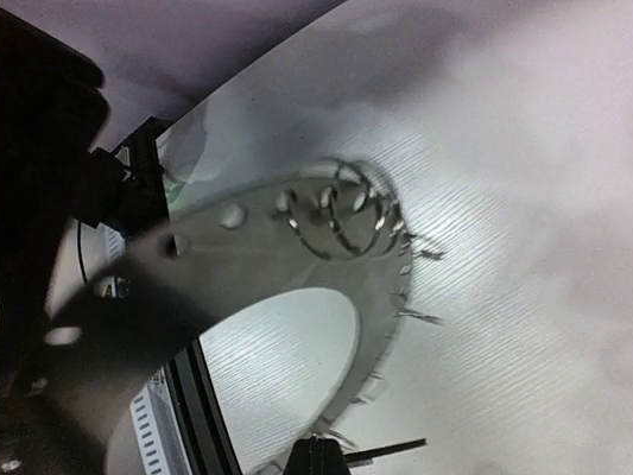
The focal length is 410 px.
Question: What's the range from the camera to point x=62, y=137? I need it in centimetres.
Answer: 9.9

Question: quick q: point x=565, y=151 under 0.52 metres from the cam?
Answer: yes

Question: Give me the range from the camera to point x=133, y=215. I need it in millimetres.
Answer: 489

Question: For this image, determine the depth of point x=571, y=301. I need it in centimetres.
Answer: 27.4

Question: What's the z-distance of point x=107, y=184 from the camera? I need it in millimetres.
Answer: 425

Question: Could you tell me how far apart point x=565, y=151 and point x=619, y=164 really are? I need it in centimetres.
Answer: 5.3

